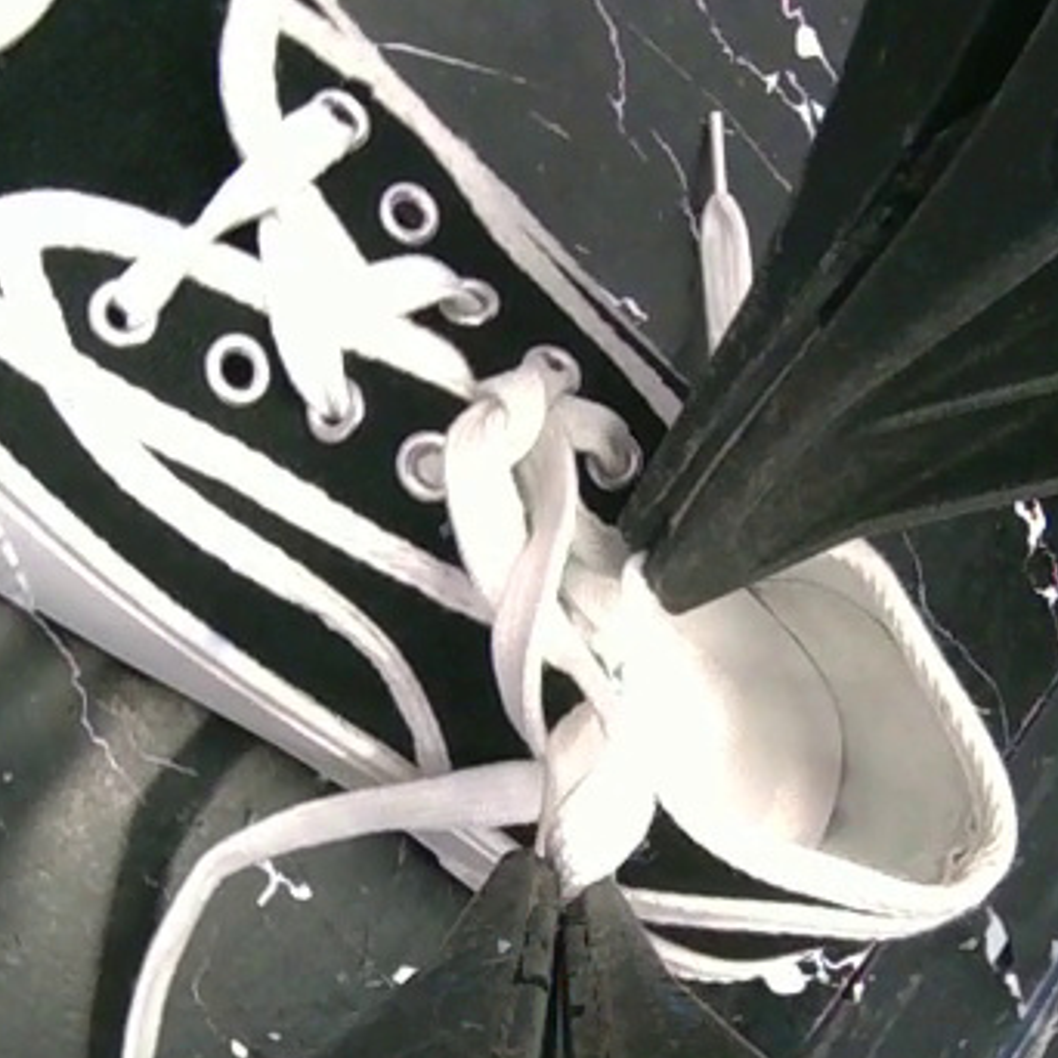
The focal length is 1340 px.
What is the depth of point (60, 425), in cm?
17.1
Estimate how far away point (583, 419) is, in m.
0.182
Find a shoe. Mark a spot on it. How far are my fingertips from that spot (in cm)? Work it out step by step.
Where the fingertips would meet: pixel (555, 875), depth ~ 14.9 cm
Shoe: pixel (85, 236), depth ~ 17.0 cm
Forward = object depth - fingertip depth = 17.0 - 14.9 = 2.1 cm
Right of the fingertips ~ -6.0 cm
Down from the fingertips ~ -7.9 cm
Total distance = sqrt(forward**2 + right**2 + down**2) = sqrt(2.1**2 + (-6.0)**2 + (-7.9)**2) = 10.1 cm
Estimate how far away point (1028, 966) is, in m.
0.375
